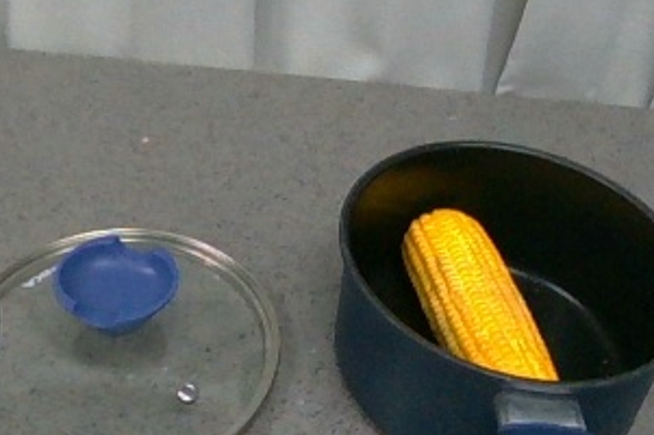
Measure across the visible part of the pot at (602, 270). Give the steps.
Real size ~ 14.0 cm
Edges: (341, 372), (642, 400)
Size in pixels = sqrt((642 - 341)**2 + (400 - 372)**2) = 302 px
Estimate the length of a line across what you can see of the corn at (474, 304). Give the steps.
Real size ~ 4.7 cm
Edges: (431, 326), (514, 285)
Size in pixels = sqrt((514 - 431)**2 + (326 - 285)**2) = 93 px
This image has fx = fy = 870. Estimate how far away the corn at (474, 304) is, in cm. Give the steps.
Depth = focal length * real size / size in pixels = 870 * 4.7 / 93 = 44.0 cm
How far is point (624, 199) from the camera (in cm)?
46.1
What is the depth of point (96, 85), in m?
0.685
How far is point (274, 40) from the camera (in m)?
0.710
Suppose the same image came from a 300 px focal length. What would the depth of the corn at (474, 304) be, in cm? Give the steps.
Depth = focal length * real size / size in pixels = 300 * 4.7 / 93 = 15.2 cm
